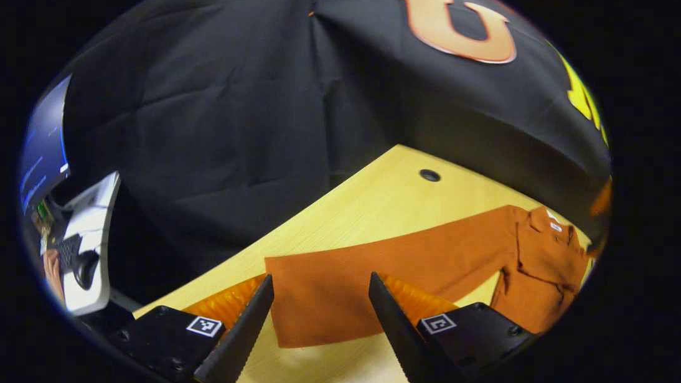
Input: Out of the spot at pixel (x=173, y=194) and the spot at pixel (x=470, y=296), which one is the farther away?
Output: spot at pixel (x=173, y=194)
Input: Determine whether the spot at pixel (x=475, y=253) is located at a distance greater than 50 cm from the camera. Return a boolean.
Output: false
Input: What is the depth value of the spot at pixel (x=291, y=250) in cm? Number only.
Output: 23.8
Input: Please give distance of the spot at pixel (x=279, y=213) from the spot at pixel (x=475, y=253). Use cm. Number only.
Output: 64.0
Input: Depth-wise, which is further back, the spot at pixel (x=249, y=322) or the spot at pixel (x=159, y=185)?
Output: spot at pixel (x=159, y=185)
